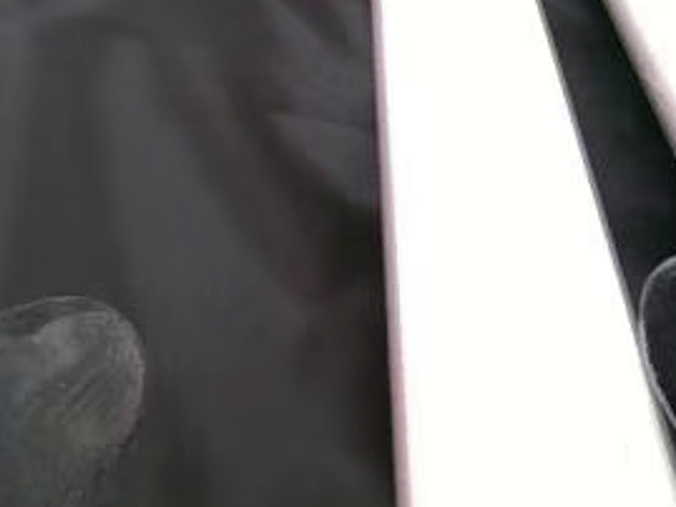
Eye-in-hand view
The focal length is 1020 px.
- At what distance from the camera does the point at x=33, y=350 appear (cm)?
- 8.1 cm
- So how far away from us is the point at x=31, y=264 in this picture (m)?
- 0.186 m
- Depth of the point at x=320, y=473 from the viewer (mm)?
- 162 mm
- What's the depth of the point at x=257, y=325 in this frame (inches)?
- 7.2 in
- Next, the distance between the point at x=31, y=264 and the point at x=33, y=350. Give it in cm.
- 10.9 cm
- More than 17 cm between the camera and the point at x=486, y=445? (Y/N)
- N
